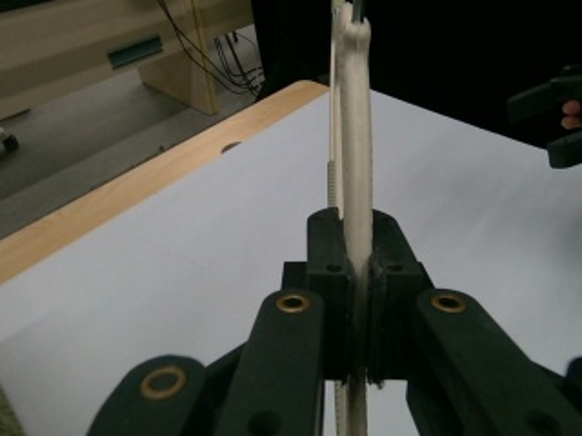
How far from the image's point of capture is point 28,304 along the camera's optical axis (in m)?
0.390

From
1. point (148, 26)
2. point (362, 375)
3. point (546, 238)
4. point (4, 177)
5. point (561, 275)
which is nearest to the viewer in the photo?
point (362, 375)

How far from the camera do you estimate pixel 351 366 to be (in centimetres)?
8.7

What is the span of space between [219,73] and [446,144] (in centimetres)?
148.4

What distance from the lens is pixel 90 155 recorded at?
1.650 metres

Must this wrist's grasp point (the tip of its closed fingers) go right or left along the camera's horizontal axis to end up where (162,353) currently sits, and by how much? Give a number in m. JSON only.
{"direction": "left", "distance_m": 0.127}

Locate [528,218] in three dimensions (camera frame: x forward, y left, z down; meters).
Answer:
(0.432, -0.268, 0.001)

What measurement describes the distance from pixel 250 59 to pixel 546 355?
202.8 centimetres

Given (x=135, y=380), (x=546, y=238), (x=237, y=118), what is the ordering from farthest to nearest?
1. (x=237, y=118)
2. (x=546, y=238)
3. (x=135, y=380)

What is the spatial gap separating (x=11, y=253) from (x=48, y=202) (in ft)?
3.707

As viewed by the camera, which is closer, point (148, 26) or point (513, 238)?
point (513, 238)

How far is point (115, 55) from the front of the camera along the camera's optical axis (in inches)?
56.22

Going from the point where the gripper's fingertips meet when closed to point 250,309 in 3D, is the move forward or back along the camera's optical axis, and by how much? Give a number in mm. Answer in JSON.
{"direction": "forward", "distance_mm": 258}

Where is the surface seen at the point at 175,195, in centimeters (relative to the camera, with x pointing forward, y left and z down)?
(49.6, 14.3, -2.8)

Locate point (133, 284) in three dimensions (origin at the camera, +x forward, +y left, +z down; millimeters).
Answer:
(401, 157, 66)

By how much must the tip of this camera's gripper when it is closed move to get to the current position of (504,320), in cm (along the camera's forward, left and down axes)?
(23.3, -17.8, 8.5)

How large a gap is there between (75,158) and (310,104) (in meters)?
1.351

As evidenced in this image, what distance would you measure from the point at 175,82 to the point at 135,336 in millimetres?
1761

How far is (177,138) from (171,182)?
1243 millimetres

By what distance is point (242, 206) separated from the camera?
475 mm

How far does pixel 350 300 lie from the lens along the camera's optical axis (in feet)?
0.269

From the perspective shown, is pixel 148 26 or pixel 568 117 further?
pixel 148 26

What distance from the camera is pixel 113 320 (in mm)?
371

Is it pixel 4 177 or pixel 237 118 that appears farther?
pixel 4 177

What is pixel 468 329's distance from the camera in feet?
0.209

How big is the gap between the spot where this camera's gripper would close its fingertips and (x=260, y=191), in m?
0.386

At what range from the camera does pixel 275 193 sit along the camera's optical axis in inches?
19.22
